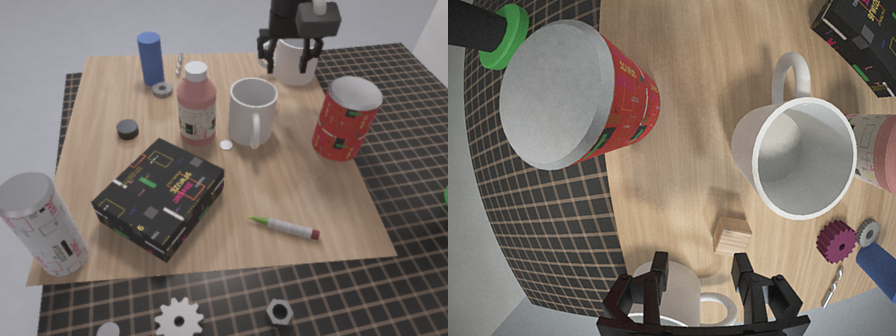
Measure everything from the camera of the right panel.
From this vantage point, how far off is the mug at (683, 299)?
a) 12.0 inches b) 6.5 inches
b
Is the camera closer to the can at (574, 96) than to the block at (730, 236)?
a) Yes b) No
a
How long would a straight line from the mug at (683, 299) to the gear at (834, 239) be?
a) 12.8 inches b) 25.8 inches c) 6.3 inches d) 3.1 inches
c
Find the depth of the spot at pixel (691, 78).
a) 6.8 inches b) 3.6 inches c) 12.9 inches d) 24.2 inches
a
